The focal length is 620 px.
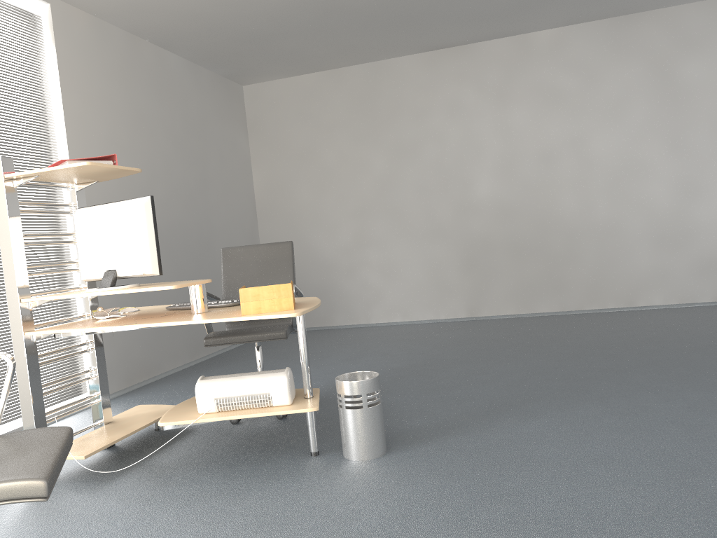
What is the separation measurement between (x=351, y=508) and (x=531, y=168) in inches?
200

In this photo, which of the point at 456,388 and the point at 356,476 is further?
the point at 456,388

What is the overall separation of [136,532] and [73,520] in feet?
1.18

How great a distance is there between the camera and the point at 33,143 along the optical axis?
432 cm

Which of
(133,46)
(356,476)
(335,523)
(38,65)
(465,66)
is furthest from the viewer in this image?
(465,66)

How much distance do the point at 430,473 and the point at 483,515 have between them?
450mm

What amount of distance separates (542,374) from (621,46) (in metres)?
3.96

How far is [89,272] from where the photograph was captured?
3064mm

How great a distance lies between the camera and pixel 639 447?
8.68 ft

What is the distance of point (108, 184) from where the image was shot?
493 cm

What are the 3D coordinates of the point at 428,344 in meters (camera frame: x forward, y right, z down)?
(5.66, 0.63, 0.69)

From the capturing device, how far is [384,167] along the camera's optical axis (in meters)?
7.05

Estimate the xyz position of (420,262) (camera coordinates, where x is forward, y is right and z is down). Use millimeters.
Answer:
(7020, 701, -75)

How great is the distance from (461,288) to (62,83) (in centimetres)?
437

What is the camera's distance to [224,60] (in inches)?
252

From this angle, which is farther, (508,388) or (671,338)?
(671,338)

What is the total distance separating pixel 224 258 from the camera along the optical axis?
413cm

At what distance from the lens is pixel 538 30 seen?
6.48 m

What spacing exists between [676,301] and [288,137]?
459 cm

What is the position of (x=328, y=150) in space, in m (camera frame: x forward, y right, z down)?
(7.22, -0.35, -1.37)

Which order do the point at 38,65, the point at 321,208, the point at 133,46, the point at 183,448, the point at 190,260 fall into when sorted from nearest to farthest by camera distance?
1. the point at 183,448
2. the point at 38,65
3. the point at 133,46
4. the point at 190,260
5. the point at 321,208

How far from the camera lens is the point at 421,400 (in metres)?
3.77

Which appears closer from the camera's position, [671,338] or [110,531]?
[110,531]
